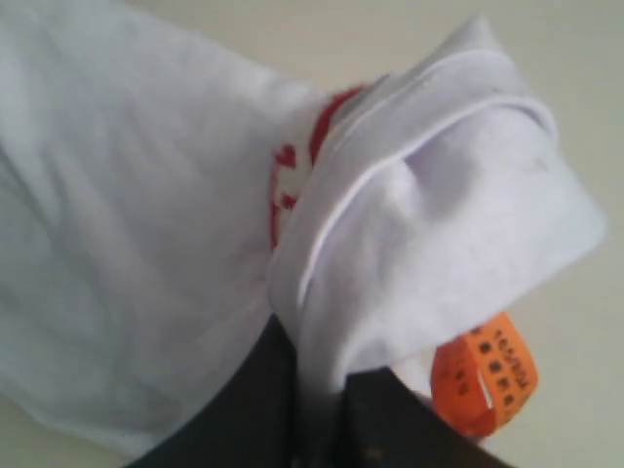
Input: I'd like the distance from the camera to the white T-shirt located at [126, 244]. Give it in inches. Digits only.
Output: 10.5
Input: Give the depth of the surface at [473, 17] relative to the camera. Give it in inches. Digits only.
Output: 11.2
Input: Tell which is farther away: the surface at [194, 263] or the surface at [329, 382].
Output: surface at [194, 263]
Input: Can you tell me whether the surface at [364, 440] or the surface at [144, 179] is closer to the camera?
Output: surface at [364, 440]
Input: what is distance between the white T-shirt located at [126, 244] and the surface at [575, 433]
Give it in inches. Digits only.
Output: 9.5
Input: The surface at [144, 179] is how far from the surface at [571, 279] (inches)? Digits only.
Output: 9.1
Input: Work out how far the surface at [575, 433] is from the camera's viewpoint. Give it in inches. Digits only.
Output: 8.7
